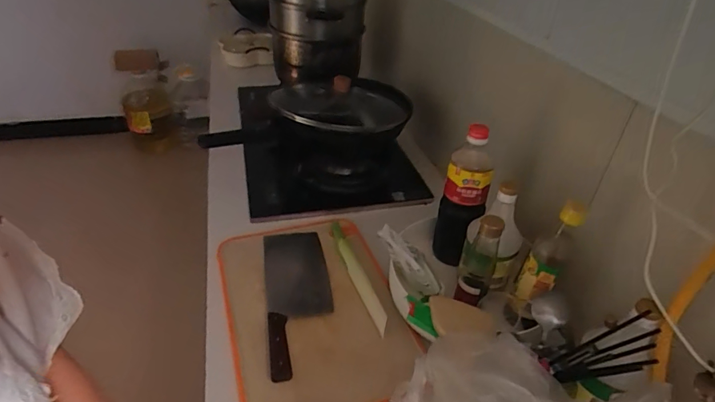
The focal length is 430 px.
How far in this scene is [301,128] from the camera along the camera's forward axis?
3.096 ft

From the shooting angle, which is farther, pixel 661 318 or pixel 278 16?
pixel 278 16

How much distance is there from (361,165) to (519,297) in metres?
0.47

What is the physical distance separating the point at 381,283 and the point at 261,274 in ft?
0.73

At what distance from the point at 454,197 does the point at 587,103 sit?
352 mm

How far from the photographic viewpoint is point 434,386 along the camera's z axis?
0.41 meters

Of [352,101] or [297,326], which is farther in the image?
[352,101]

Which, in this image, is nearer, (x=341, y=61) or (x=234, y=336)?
(x=234, y=336)

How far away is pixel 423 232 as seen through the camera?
0.85 meters

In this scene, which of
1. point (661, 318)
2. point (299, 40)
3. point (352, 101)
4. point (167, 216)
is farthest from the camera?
point (167, 216)

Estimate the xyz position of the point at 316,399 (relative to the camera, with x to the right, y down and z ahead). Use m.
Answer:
(-0.057, 0.275, 0.593)

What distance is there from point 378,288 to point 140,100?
1731mm

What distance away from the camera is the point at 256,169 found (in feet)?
3.19

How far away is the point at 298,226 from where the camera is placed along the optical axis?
90.5 centimetres

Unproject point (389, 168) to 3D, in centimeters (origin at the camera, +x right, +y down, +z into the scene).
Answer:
(7.5, -7.7, 99.9)

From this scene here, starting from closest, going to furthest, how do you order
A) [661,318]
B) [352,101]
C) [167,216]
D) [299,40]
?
[661,318] → [352,101] → [299,40] → [167,216]

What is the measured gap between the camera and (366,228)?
96.4 cm

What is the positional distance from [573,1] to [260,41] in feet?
3.50

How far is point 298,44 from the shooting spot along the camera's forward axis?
108.0 centimetres

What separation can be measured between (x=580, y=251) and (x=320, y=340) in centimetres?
44.2

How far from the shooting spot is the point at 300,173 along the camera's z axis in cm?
100.8

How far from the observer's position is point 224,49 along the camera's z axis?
144.2 cm

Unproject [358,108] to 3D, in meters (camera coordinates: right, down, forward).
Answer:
(0.003, -0.207, 0.959)
